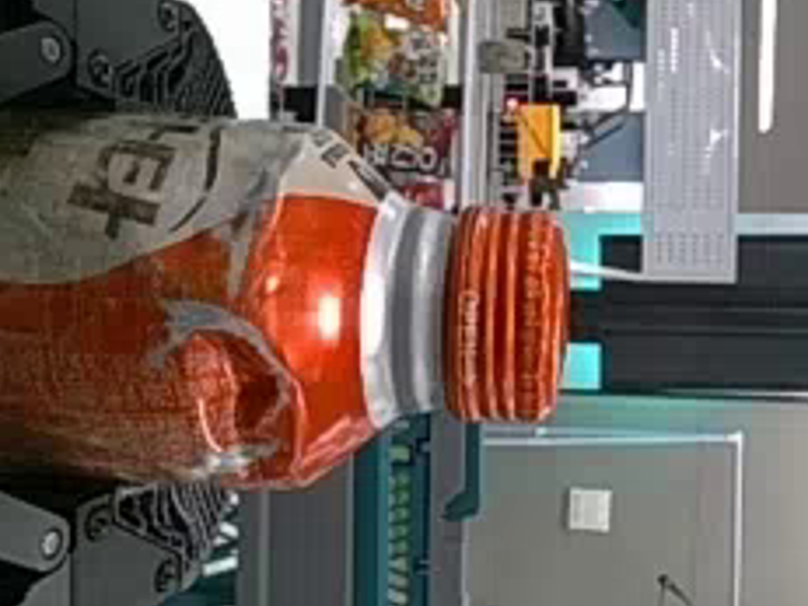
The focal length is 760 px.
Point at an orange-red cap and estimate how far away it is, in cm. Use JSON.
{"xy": [505, 313], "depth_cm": 12.7}
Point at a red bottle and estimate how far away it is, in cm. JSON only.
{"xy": [281, 288], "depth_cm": 11.2}
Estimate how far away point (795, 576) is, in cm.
226.3
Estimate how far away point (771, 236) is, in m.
1.663
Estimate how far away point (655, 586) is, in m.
2.295
